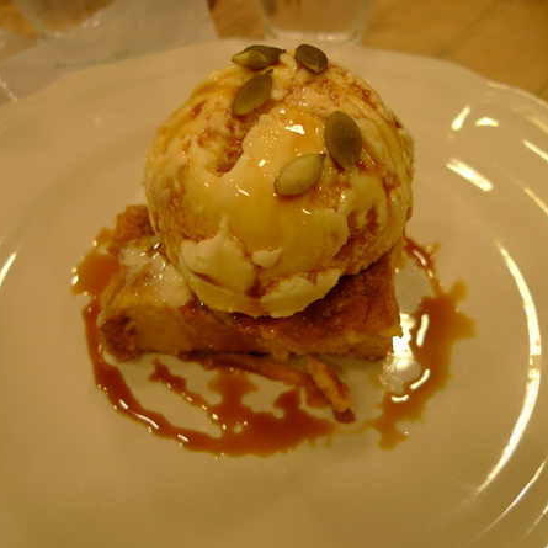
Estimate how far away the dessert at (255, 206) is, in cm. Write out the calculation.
Edges: (269, 46), (269, 377)
Real size ≈ 9.4 cm
Size in pixels = 377 − 46 = 331 px
Focal length ≈ 510 px
Distance from the camera = focal length × real size / size in pixels = 510 × 9.4 / 331 = 14.5 cm
